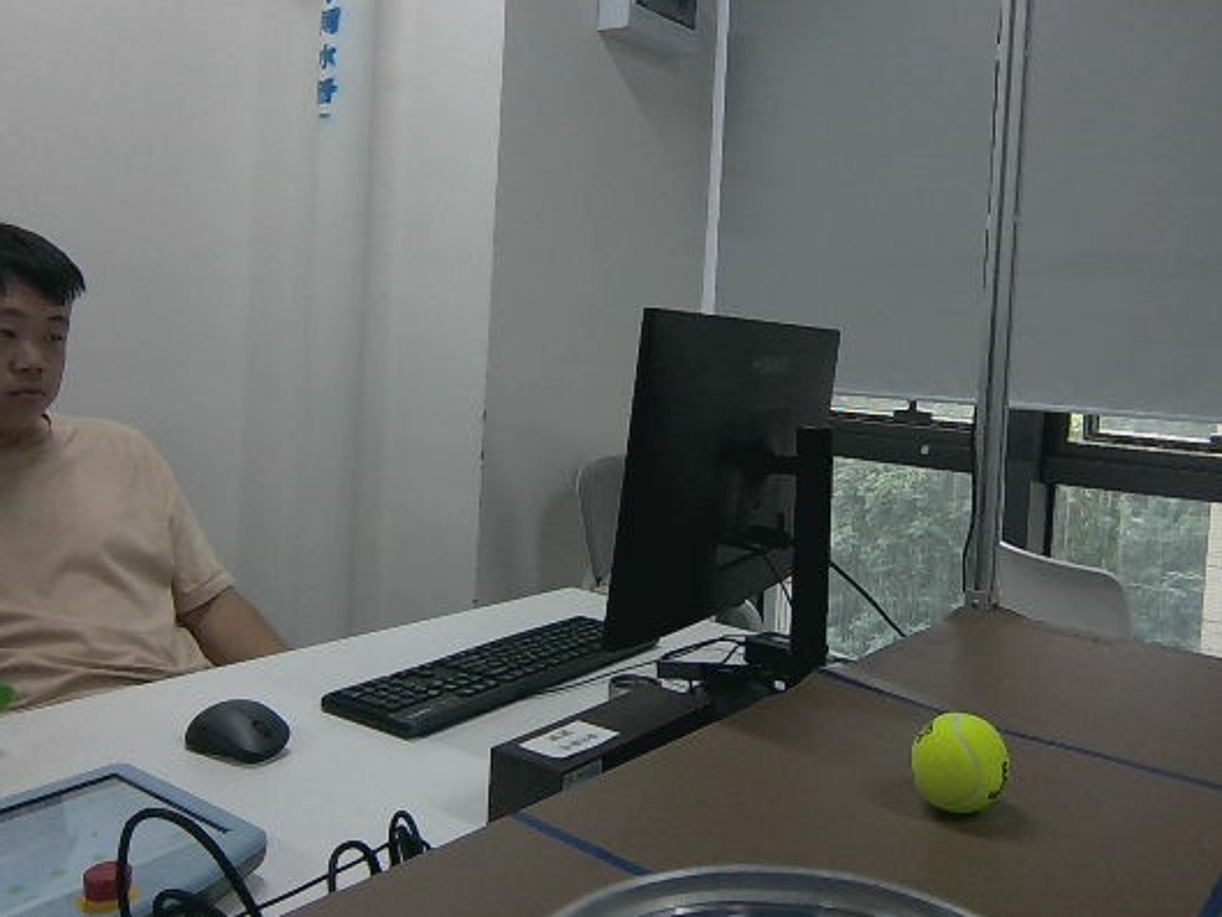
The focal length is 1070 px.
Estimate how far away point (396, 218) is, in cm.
232.7
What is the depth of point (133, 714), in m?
1.101
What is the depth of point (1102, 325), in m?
2.374
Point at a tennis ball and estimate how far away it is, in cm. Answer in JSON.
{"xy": [961, 758], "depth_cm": 74.9}
